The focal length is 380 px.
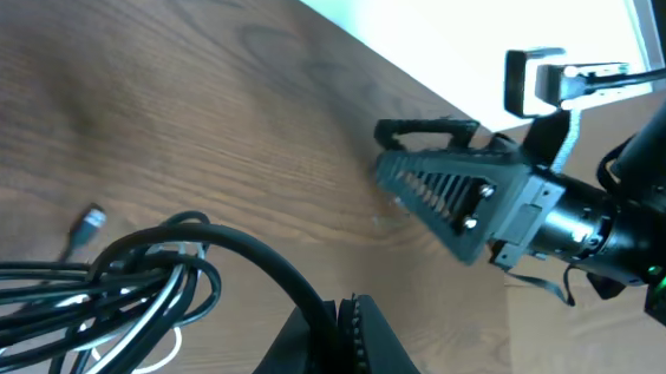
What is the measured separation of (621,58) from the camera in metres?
0.721

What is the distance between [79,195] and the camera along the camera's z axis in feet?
1.072

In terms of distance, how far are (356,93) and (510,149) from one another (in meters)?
0.425

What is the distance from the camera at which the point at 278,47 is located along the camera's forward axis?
0.517 meters

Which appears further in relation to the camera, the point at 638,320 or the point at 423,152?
the point at 638,320

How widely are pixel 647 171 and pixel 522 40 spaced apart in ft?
1.743

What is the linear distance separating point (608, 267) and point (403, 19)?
1.621 feet

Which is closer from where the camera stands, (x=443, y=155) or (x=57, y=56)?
(x=443, y=155)

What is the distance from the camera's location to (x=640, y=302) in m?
0.782

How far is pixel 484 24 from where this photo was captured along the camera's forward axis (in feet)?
2.059

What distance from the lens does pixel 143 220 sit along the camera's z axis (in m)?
0.361

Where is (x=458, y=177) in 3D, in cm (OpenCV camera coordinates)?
(7.1, -0.5, 21.4)

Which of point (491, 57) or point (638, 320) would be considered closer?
point (491, 57)

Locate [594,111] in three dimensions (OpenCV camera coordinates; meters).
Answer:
(0.624, -0.180, 0.898)

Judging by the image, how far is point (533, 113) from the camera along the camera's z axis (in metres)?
0.228

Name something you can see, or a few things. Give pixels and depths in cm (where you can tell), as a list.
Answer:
- small plug [92, 218]: 33.1 cm
- black cable [260, 254]

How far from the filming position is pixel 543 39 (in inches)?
26.42

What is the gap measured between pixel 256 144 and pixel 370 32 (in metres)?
0.313
